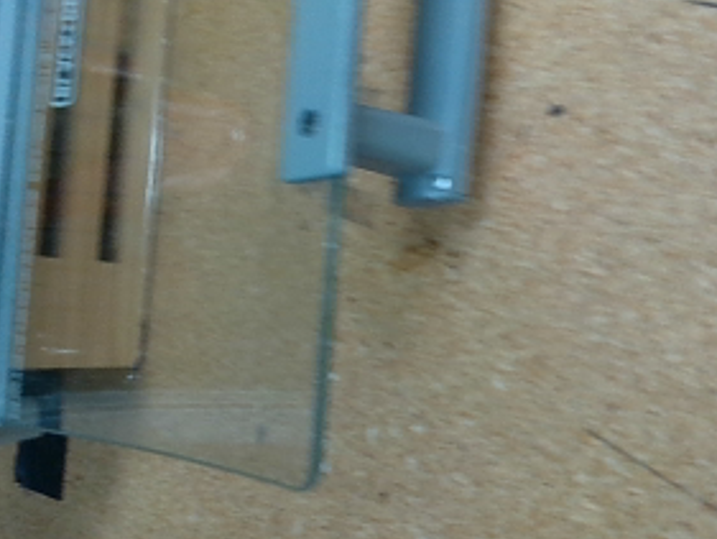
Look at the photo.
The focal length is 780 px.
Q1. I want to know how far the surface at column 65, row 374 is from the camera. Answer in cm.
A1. 31.5cm

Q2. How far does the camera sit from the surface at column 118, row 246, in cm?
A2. 32.9cm

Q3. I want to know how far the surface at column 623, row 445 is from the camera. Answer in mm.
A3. 190mm

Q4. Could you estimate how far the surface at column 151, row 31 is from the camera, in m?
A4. 0.338m

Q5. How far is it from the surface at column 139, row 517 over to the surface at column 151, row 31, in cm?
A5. 20.6cm

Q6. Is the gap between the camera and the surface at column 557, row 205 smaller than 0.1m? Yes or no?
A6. no

